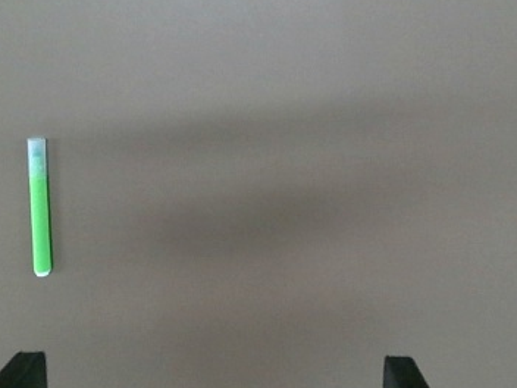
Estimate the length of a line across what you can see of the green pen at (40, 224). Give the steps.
Real span ≈ 12.9 cm
Edge pixels: (36, 138), (43, 275)
Span in the image = √((43 − 36)² + (275 − 138)²) = 137 px
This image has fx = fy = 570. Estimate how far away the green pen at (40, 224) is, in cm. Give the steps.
Depth = focal length × real span ÷ span in the image = 570 × 12.9 ÷ 137 = 53.7 cm
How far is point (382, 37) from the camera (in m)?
0.488
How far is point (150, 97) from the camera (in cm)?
50.1
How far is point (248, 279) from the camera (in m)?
0.544
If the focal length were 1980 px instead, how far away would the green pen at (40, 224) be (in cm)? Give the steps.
Depth = focal length × real span ÷ span in the image = 1980 × 12.9 ÷ 137 = 186.4 cm
